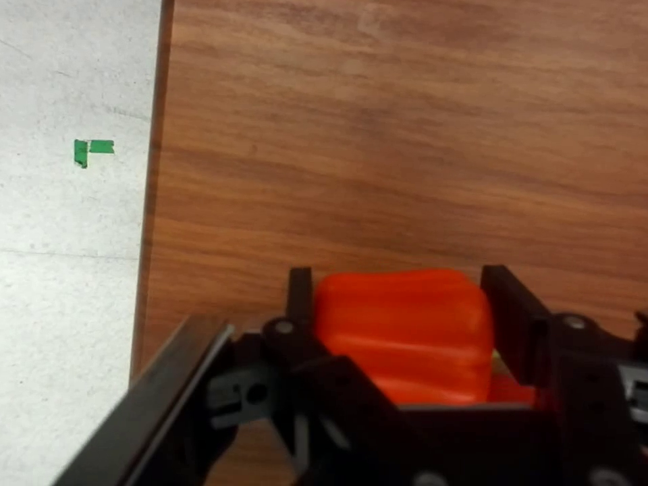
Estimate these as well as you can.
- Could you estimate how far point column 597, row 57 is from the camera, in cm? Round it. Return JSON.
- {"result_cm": 19}
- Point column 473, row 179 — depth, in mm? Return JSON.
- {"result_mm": 189}
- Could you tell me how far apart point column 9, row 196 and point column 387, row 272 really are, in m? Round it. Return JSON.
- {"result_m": 0.89}
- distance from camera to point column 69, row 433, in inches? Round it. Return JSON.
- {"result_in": 36}
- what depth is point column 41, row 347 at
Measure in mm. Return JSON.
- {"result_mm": 896}
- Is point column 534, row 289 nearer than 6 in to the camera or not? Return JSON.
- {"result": false}
